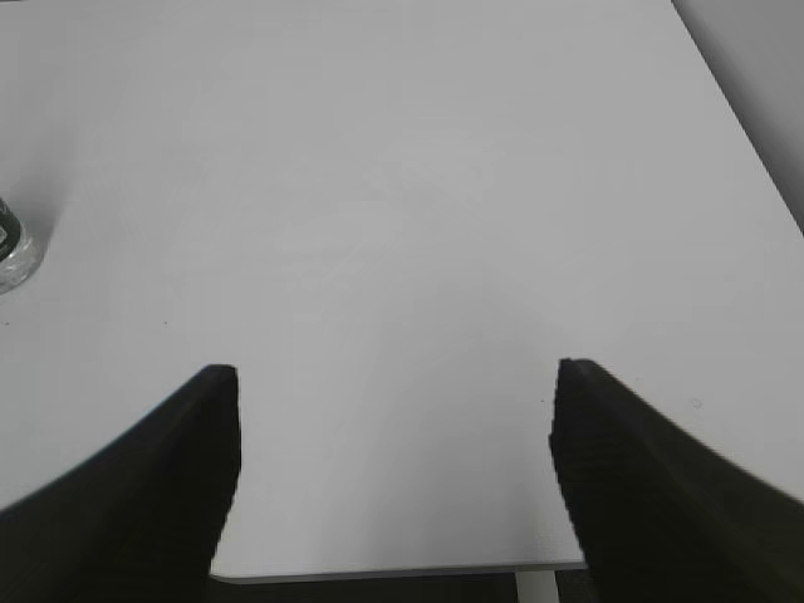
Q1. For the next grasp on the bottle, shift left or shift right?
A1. Left

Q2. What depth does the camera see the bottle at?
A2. 0.427 metres

